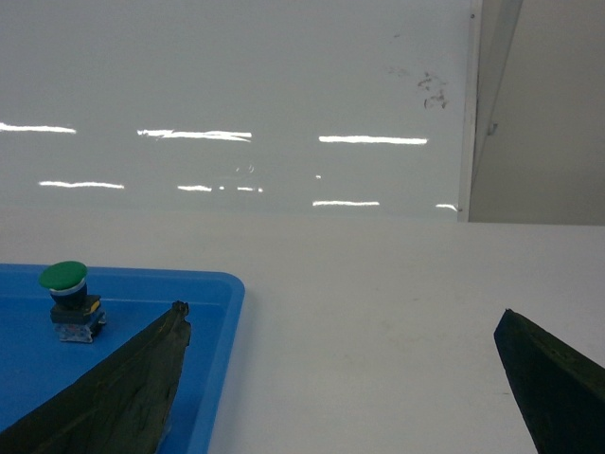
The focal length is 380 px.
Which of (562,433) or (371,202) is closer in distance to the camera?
(562,433)

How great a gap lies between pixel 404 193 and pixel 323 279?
24.8 centimetres

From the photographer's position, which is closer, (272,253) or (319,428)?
(319,428)

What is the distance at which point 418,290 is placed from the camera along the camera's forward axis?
1.548ft

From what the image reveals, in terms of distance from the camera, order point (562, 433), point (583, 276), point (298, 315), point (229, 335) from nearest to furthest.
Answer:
point (562, 433)
point (229, 335)
point (298, 315)
point (583, 276)

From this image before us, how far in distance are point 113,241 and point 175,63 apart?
0.973 feet

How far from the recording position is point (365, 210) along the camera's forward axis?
645 millimetres

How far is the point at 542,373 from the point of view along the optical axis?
0.082m

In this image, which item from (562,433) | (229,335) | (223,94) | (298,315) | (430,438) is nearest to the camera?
(562,433)

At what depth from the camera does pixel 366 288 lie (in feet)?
1.545

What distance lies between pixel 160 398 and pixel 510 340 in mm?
86

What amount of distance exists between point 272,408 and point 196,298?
0.518 feet

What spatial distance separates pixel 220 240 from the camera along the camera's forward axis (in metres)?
0.559

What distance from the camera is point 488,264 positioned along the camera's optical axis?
0.522 m

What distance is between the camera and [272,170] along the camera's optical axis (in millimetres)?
638

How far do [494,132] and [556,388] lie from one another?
0.652 meters

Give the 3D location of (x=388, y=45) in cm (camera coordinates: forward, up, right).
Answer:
(62.1, 29.5, 14.1)

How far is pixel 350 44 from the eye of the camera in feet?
2.026

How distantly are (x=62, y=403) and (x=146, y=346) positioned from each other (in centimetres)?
1.8

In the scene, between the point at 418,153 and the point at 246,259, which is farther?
the point at 418,153

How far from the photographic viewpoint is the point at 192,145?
0.633 meters

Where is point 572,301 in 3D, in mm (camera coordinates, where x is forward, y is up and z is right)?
(458, -93, 334)

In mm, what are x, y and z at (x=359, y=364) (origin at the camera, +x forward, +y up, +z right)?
(372, -137, 57)
